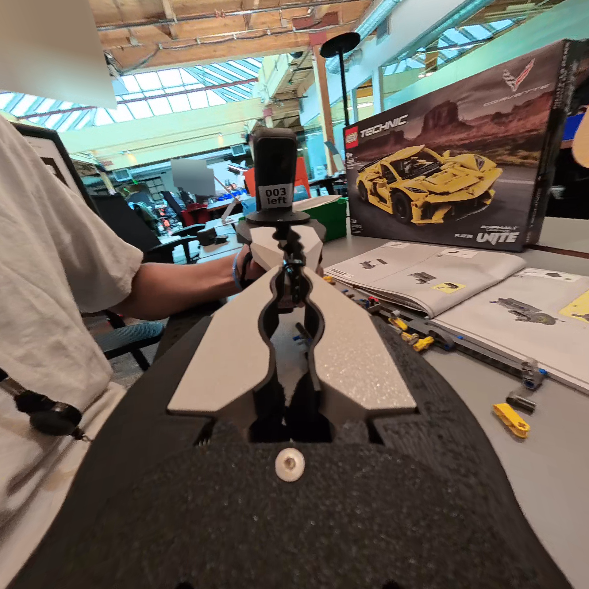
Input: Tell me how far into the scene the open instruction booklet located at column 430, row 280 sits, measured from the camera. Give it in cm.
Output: about 35.7 centimeters
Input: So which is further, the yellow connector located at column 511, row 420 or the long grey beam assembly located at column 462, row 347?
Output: the long grey beam assembly
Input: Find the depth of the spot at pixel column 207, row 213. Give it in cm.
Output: about 310.5 centimeters
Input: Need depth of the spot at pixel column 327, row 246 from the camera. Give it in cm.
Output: about 65.9 centimeters
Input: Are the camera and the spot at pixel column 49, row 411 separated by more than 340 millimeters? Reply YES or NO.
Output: NO
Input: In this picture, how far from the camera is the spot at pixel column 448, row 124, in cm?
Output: about 41.4 centimeters
